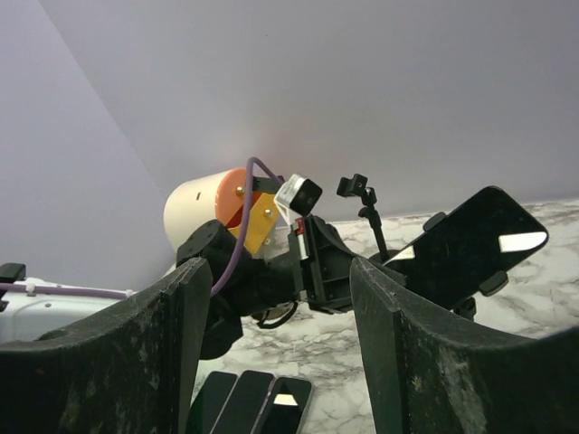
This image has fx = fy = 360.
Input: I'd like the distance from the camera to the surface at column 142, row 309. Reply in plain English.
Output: The distance from the camera to the surface at column 142, row 309 comes out to 9 centimetres.
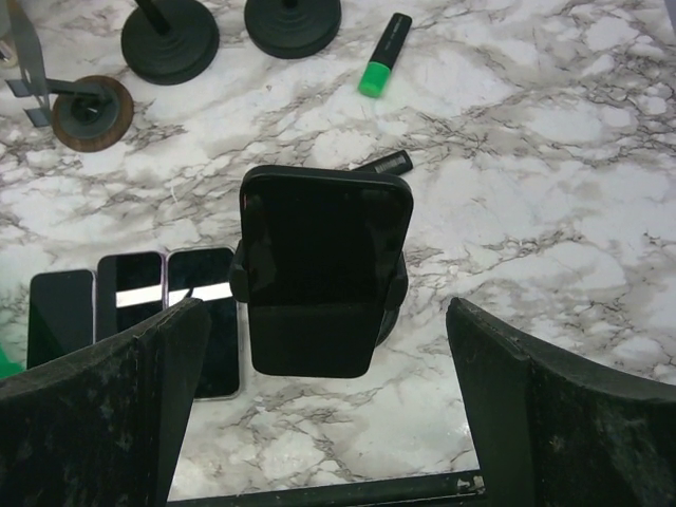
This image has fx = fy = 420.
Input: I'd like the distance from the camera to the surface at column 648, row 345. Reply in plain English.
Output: The distance from the camera to the surface at column 648, row 345 comes out to 39 centimetres.
